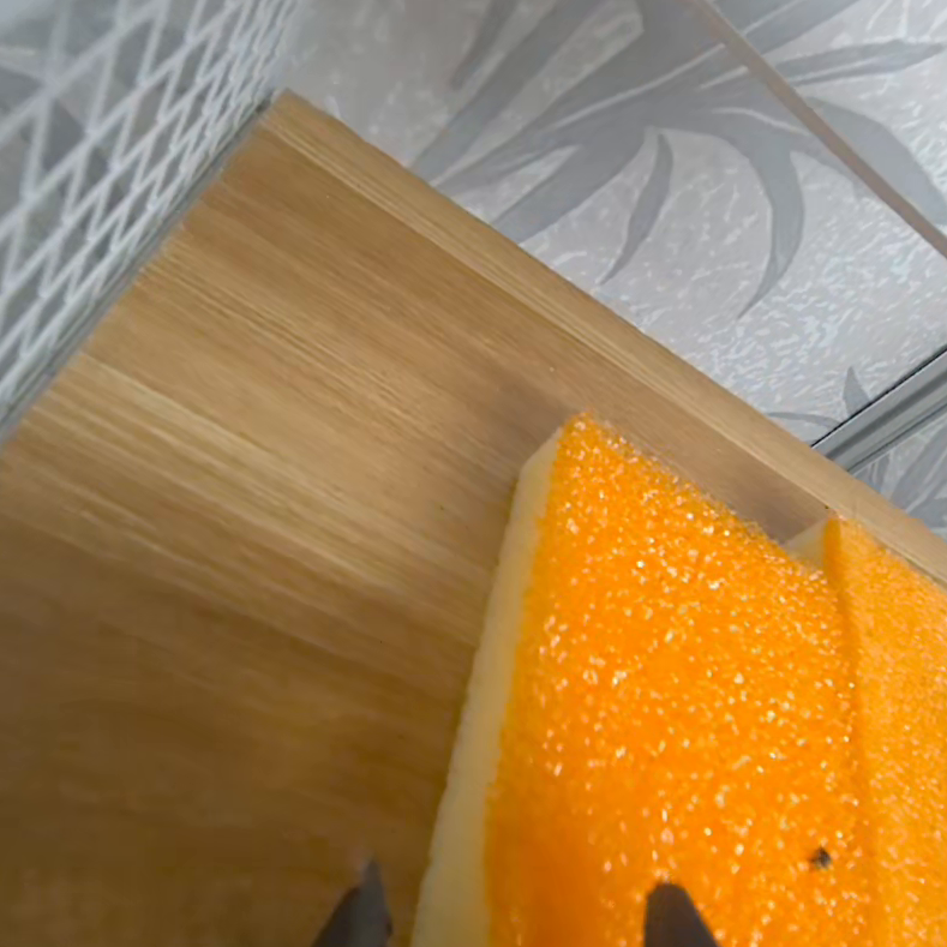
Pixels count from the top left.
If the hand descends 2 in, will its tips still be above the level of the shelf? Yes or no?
no
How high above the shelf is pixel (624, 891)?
0.8 in
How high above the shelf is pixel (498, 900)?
0.8 in
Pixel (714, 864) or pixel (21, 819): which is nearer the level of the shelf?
pixel (21, 819)
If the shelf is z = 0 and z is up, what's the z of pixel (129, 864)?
0.0 in
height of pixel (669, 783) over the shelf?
0.8 in
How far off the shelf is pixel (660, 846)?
0.9 in
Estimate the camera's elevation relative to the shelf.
4.4 in
